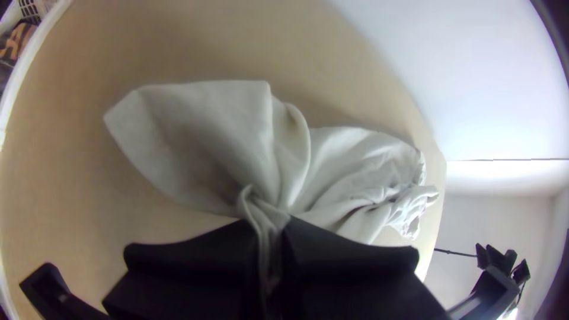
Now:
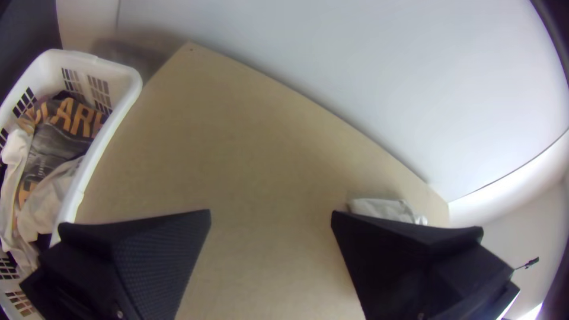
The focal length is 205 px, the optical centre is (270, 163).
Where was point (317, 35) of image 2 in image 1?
out of view
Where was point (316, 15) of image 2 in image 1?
out of view
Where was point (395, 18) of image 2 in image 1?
out of view
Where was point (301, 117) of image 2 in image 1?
[306, 12]
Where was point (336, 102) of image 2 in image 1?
[351, 13]
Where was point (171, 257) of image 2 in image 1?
on the gripper
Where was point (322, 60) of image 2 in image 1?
out of view
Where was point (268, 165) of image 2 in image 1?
[249, 63]
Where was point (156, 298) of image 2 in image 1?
on the gripper
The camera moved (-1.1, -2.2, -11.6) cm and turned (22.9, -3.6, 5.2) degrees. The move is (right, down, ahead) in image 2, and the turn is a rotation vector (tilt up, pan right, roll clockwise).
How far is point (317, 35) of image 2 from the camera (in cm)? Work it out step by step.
Same point in image 1: out of view, so can't triangulate
Depth ≈ 40.7 cm
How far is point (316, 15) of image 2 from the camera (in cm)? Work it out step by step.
Same point in image 1: out of view, so can't triangulate
Depth ≈ 36.5 cm
